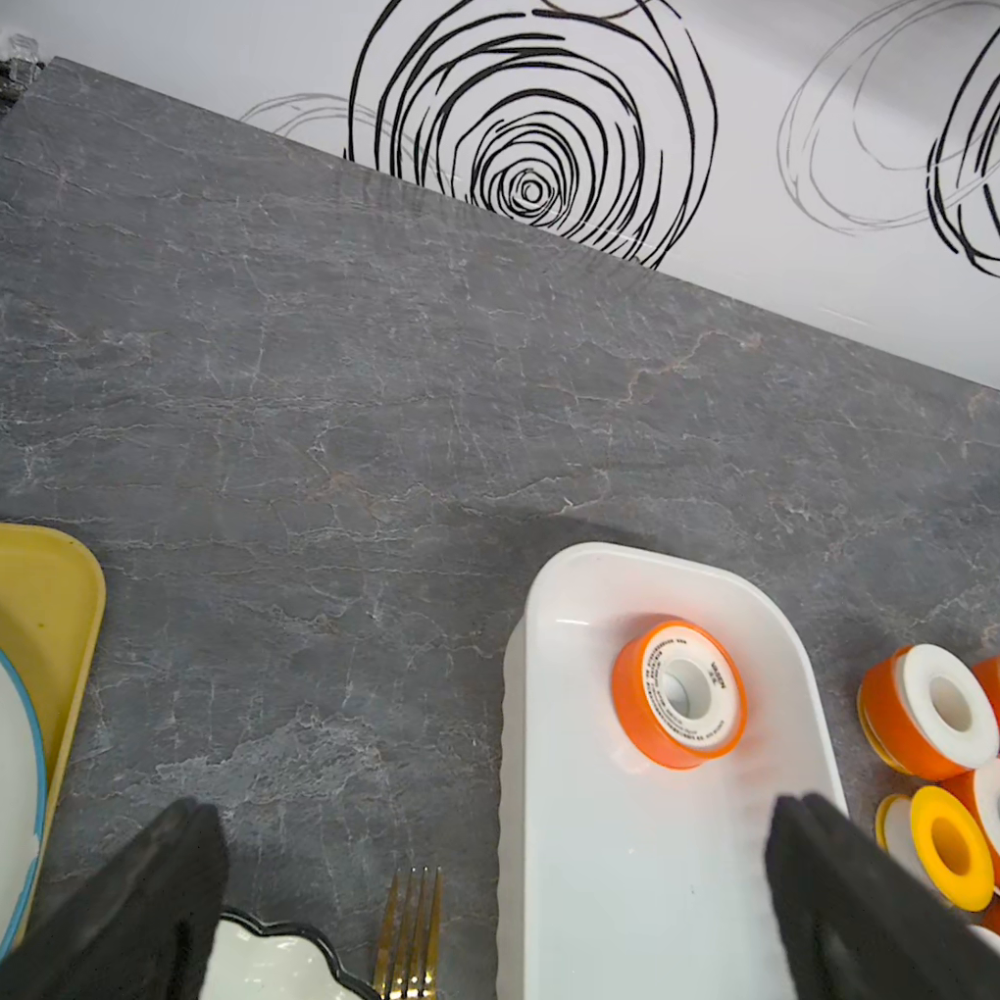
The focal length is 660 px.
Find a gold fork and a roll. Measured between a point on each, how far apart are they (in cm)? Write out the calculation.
Gold fork: at (412, 921), depth ≈ 28.3 cm
Roll: at (927, 717), depth ≈ 38.6 cm
Offset across the image ≈ 29.3 cm
Depth offset = 38.6 - 28.3 = 10.3 cm
Total distance = √(offset across the image² + depth offset²) = √(29.3² + 10.3²) = 31.1 cm
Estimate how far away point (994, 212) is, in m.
0.601
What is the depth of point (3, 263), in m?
0.386
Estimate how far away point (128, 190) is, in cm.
44.7
